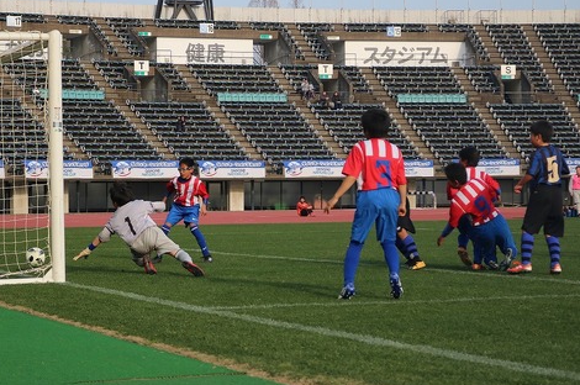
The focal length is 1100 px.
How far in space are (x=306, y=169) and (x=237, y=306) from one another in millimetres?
41338

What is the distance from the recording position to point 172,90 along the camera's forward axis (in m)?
56.6

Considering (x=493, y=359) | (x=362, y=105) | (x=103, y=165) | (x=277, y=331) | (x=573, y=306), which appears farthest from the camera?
(x=362, y=105)

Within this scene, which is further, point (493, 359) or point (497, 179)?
point (497, 179)

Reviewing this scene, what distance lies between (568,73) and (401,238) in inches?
1994

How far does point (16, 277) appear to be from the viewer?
14.3 meters

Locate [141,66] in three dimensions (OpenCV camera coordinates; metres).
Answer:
(-7.61, -6.48, 56.09)

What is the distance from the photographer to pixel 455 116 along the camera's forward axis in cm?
5895

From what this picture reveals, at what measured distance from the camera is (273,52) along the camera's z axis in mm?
64113

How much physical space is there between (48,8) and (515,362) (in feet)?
191

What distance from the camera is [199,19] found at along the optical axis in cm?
6584

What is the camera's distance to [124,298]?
443 inches

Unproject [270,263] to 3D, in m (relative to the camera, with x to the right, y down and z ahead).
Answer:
(-0.28, 1.05, 16.31)

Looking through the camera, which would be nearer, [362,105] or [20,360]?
[20,360]

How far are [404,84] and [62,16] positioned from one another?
1924cm

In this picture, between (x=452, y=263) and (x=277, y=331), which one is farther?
(x=452, y=263)

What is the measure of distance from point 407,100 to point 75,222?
87.5 feet

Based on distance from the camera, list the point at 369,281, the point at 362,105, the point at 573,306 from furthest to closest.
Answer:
the point at 362,105 → the point at 369,281 → the point at 573,306

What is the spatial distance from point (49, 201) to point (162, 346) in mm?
6209

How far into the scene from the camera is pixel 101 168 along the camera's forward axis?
48513mm

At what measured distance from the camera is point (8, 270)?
15.3 meters

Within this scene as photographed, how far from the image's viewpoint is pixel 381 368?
6715mm

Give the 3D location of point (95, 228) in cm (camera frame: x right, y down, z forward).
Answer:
(-575, 108, 3237)
